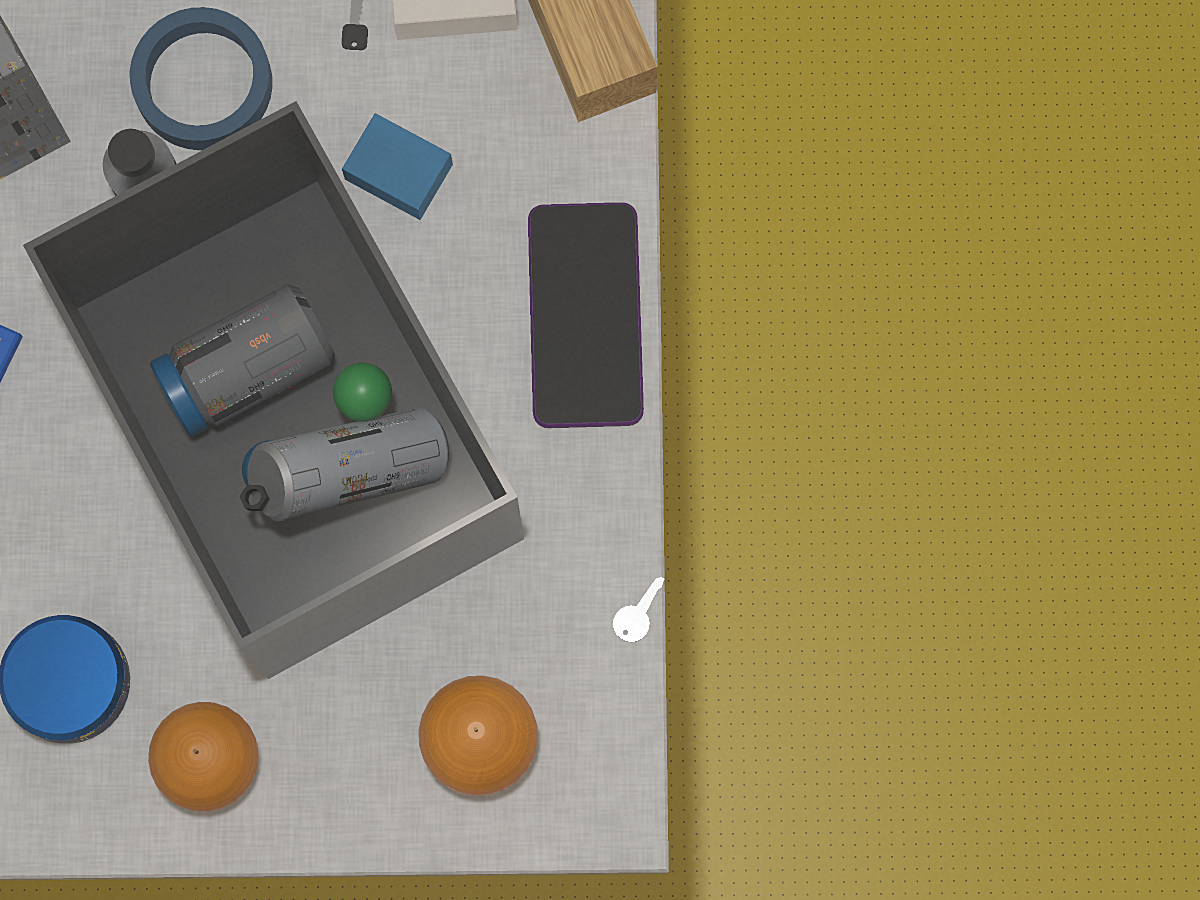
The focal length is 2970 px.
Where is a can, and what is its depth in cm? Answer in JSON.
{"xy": [349, 463], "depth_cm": 197.2}
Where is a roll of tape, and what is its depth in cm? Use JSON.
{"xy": [179, 30], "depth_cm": 210.7}
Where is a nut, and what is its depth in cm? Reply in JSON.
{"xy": [247, 494], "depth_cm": 196.2}
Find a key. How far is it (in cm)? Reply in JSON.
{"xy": [636, 616], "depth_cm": 204.1}
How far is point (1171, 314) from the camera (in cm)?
292.4
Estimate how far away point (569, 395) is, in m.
2.066
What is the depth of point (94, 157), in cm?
210.6
